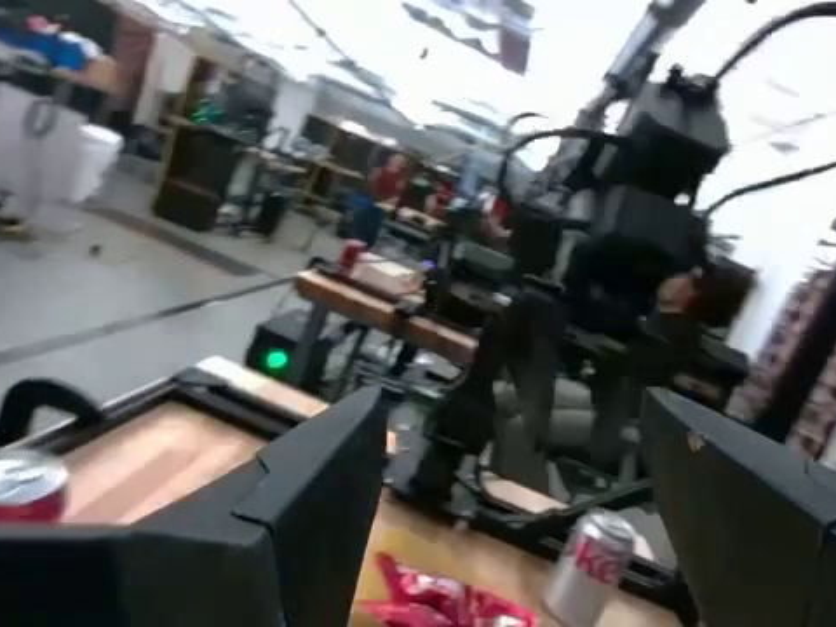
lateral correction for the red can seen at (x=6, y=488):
Left by 11.4 in
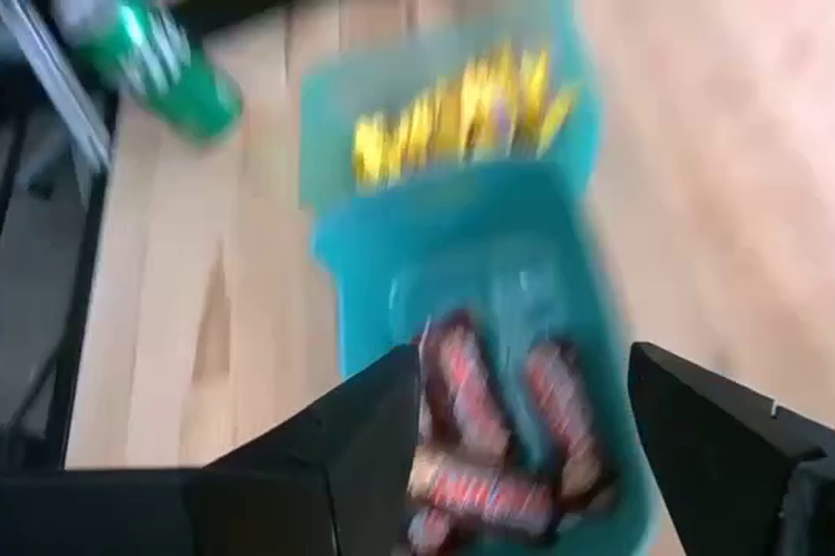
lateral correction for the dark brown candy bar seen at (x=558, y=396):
Right by 1.2 in
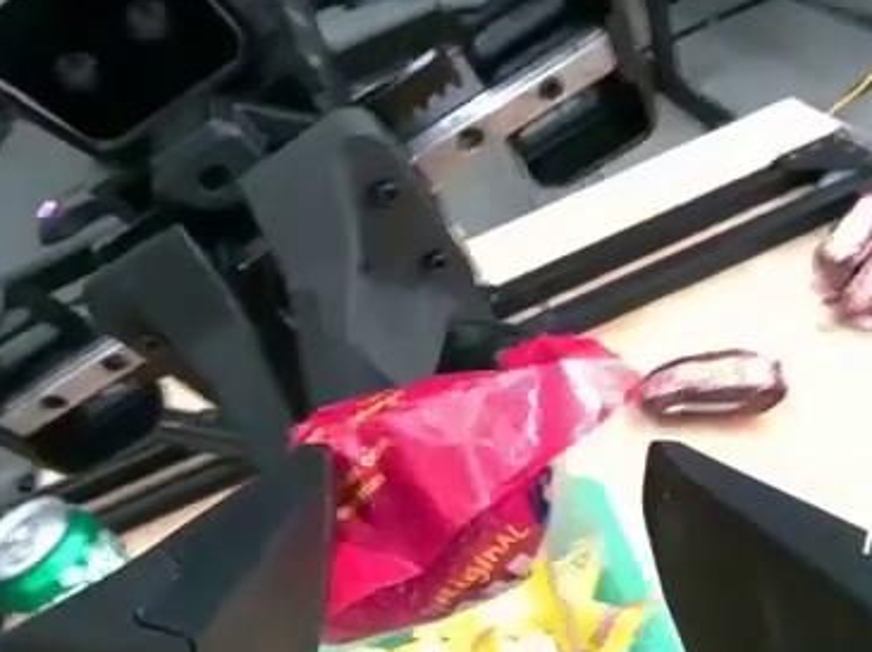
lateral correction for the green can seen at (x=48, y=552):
Left by 8.6 in
